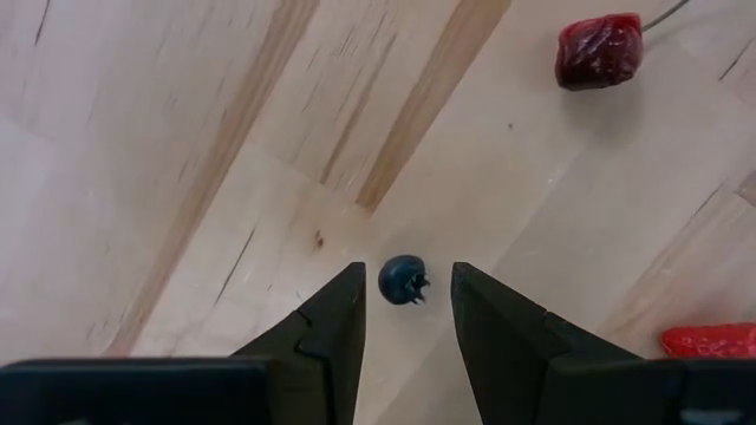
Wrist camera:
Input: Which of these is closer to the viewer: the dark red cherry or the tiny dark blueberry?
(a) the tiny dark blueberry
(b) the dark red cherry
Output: b
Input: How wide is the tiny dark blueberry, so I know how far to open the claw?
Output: 15 millimetres
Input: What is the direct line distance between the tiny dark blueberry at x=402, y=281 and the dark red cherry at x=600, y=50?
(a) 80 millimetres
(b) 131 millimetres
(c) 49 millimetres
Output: a
